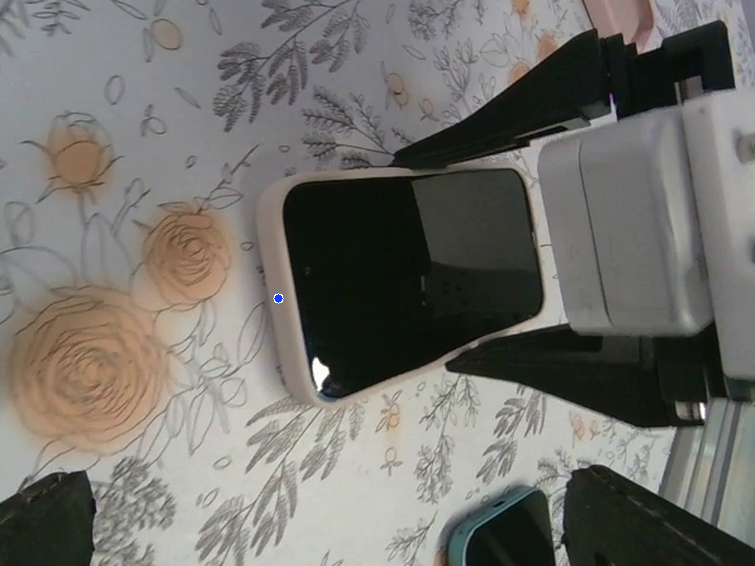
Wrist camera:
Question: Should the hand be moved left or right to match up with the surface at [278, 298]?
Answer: I'm going with left.

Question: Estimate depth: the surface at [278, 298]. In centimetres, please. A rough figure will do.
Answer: Its depth is about 17 cm.

